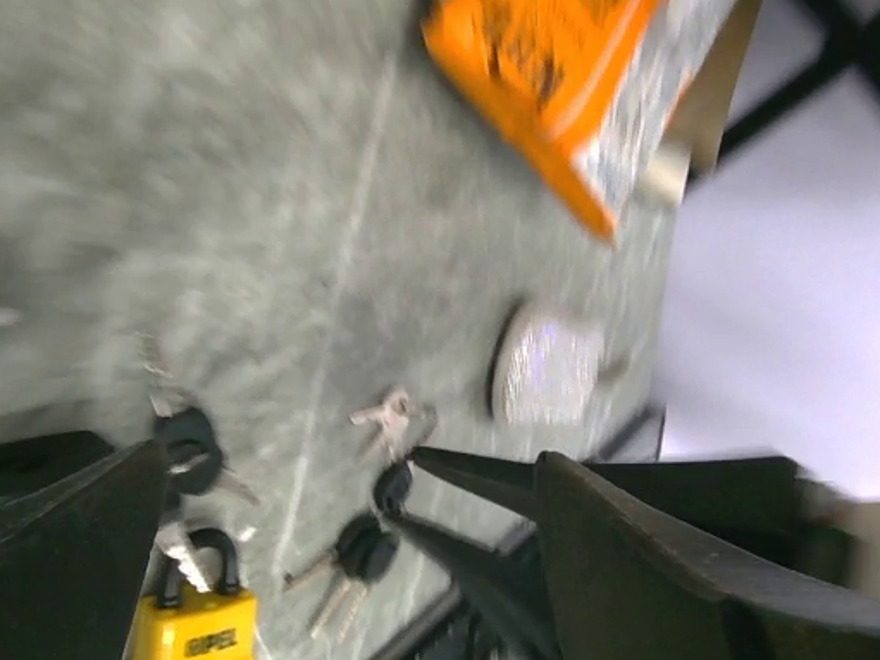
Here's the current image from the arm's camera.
[request] gripper left or right of the yellow padlock?
[reply] right
[request] quick one: does the yellow padlock move right or left to get to the crinkled orange snack bag @ (536, 40)?
[reply] right
[request] Which vertical direction in the frame gets the crinkled orange snack bag @ (536, 40) over to the yellow padlock?
[reply] down
